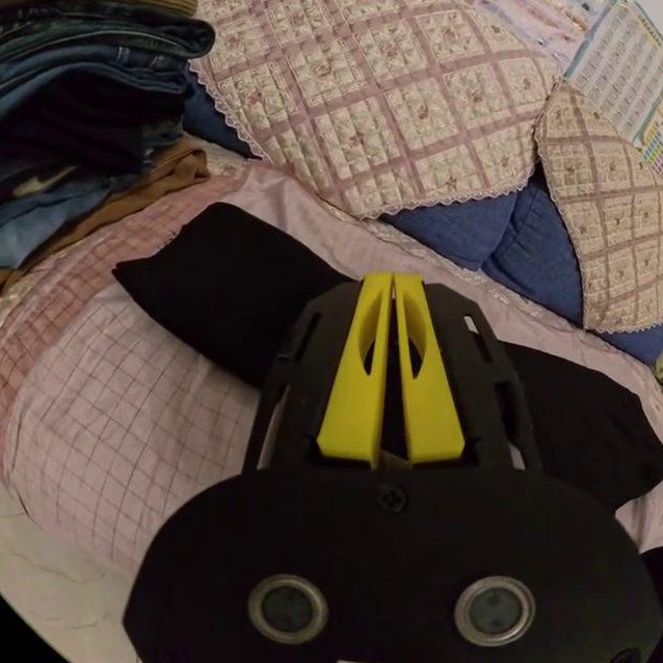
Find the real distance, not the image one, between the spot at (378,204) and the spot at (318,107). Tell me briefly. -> Roughly 0.368m.
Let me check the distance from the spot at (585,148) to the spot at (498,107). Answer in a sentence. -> It comes to 0.467m.
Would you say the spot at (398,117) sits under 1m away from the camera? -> yep
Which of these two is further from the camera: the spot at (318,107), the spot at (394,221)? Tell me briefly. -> The spot at (394,221), I'd say.
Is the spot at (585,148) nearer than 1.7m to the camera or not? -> yep
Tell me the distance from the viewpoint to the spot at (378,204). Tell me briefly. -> 0.860m or so.
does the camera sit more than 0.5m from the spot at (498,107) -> yep
